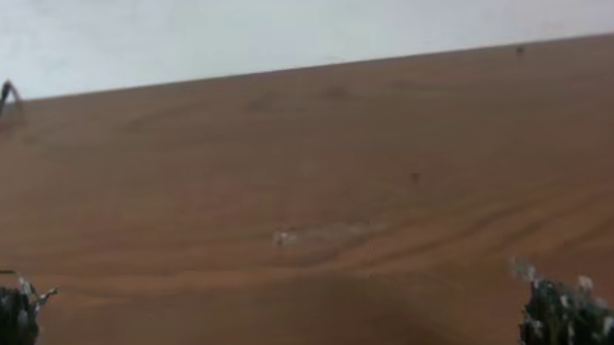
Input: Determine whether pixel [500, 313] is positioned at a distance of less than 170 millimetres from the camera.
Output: No
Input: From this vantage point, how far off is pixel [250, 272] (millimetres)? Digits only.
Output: 333
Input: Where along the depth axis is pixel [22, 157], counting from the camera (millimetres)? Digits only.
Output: 477
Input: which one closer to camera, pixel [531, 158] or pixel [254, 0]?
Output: pixel [531, 158]
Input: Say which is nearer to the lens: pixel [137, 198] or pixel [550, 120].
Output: pixel [137, 198]
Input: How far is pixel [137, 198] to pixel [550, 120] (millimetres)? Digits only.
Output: 384
